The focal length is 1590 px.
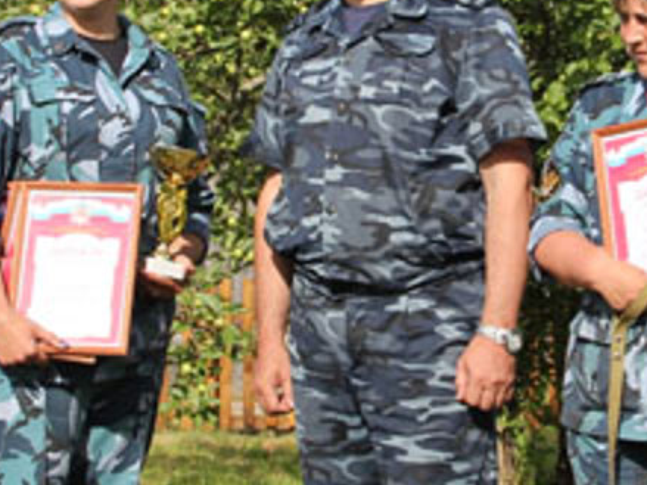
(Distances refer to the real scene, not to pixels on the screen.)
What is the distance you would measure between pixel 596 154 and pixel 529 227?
0.28m

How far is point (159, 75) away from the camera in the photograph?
4478 mm

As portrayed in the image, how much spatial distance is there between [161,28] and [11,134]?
11.0 ft

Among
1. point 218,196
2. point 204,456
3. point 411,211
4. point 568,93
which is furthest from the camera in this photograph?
point 204,456

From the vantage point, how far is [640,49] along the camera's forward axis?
411 cm

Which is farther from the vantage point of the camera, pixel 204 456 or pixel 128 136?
pixel 204 456

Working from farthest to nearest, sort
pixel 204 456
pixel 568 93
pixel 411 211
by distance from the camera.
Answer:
pixel 204 456
pixel 568 93
pixel 411 211

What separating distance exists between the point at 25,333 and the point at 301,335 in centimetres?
70

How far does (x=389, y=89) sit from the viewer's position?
3.99m

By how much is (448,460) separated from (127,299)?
3.02 ft

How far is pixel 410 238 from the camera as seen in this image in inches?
155

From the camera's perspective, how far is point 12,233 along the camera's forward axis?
13.7 feet

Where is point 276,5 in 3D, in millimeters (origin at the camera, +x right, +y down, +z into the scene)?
(-206, -1053, 7193)

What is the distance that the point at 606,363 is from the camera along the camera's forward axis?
4.07 metres

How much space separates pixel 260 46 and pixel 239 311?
49.7 inches

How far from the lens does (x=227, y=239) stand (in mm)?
7746

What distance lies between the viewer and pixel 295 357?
4154mm

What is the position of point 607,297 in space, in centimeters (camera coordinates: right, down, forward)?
(73, 14, 401)

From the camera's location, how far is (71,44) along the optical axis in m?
4.31

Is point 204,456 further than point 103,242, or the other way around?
point 204,456

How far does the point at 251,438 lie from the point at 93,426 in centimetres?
935

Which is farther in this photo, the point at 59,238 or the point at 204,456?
the point at 204,456

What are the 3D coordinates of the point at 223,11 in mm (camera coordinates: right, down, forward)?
(-452, -1051, 7377)
